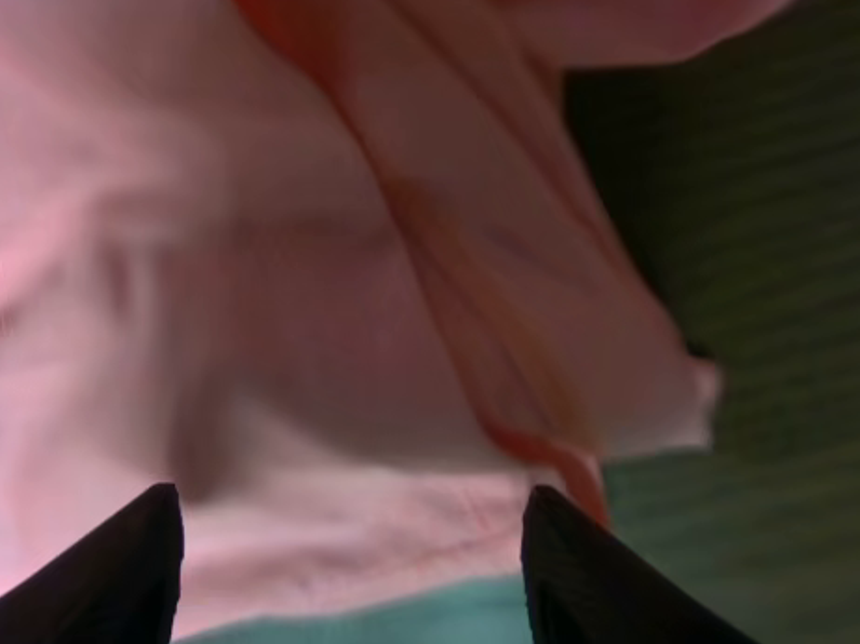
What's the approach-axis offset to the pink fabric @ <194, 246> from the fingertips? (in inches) 0.7 inches
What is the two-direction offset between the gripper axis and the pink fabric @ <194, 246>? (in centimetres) left by 2.4 centimetres / up by 4.1 centimetres
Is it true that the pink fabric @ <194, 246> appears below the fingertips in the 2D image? no
